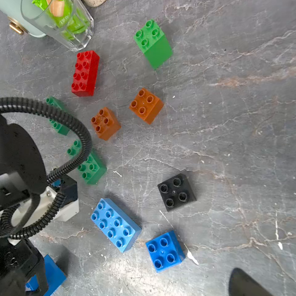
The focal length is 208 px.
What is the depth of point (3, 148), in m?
0.13
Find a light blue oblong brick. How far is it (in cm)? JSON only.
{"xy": [115, 225], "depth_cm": 26.0}
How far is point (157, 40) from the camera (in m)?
0.25
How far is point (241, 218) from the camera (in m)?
0.22
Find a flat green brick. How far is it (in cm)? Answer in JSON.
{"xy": [91, 168], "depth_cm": 29.8}
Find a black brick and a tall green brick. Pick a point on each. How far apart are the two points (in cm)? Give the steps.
Black brick: pixel (176, 192), depth ~ 23.2 cm
Tall green brick: pixel (152, 44), depth ~ 25.6 cm
Offset in the image plane ~ 16.9 cm
Depth offset = 25.6 - 23.2 = 2.4 cm
Distance = sqrt(offset in the image plane**2 + depth offset**2) = sqrt(16.9**2 + 2.4**2) = 17.1 cm
